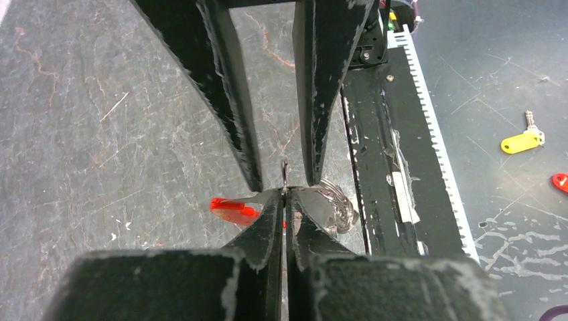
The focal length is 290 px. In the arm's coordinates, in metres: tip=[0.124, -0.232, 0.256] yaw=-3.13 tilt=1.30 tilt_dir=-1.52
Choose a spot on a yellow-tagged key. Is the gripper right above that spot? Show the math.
Yellow-tagged key: pixel (523, 142)
Spot straight below the gripper: (317, 251)
Offset right in the image ≈ 0.286 m
Offset up in the image ≈ 0.134 m
Image right, in the arm's axes = (cos(yaw), sin(yaw)) = (cos(-3.13), sin(-3.13)) = (-1.000, -0.012)
Image up, in the arm's axes = (-sin(yaw), cos(yaw)) = (0.012, -1.000)
Move = offset right * image right + offset up * image up = 0.286 * (-1.000, -0.012) + 0.134 * (0.012, -1.000) = (-0.284, -0.137) m
New position = tip + move = (0.124, -0.232) + (-0.284, -0.137) = (-0.160, -0.369) m
Distance to move = sqrt((-0.284)^2 + (-0.137)^2) = 0.315 m
Lined up (within 0.02 m)? 0.315 >= 0.02, so no
